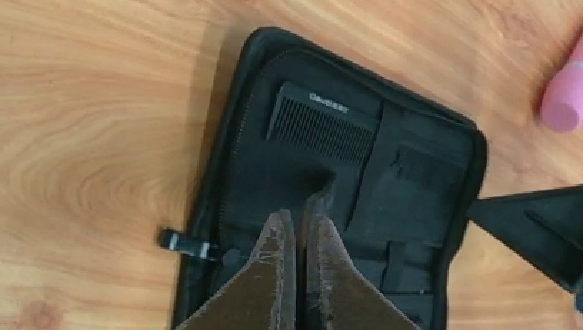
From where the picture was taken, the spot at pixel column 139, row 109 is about 256 millimetres away.
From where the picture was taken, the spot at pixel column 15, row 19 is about 217 millimetres away.
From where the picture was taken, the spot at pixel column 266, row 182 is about 289 millimetres away.
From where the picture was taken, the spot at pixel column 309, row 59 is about 296 millimetres away.
